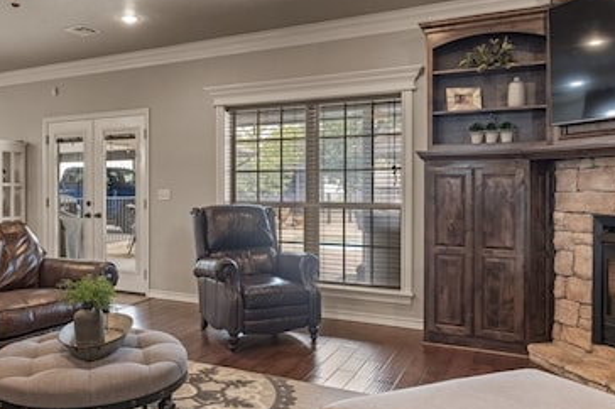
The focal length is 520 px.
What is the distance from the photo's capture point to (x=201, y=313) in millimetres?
4339

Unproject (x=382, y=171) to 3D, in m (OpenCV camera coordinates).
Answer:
(0.65, -0.30, 4.83)

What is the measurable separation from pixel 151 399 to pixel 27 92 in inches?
221

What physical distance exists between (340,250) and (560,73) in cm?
227

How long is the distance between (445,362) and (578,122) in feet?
6.10

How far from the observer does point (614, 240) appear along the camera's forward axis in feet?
12.2

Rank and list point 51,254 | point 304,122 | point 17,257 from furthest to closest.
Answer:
point 51,254
point 304,122
point 17,257

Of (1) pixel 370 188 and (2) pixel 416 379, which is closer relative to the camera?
(2) pixel 416 379

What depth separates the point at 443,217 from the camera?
4263mm

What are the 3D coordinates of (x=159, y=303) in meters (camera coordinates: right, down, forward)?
(-1.58, 1.04, 5.37)

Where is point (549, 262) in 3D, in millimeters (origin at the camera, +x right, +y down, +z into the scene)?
(1729, 417, 4133)

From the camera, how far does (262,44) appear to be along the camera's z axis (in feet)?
16.8

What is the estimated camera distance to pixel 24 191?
6.27 m

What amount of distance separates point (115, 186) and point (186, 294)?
1556 mm

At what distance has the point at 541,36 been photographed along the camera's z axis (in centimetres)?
413

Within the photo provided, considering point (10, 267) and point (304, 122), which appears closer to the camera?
point (10, 267)

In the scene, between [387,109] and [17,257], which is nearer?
[17,257]

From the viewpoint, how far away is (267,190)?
5.24 metres

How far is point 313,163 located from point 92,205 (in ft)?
9.21

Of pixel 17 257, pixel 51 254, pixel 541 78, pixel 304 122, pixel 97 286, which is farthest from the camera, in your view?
pixel 51 254

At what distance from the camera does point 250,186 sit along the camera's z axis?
5.30 metres

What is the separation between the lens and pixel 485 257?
415 cm

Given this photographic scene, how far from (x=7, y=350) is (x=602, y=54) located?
3.84 meters
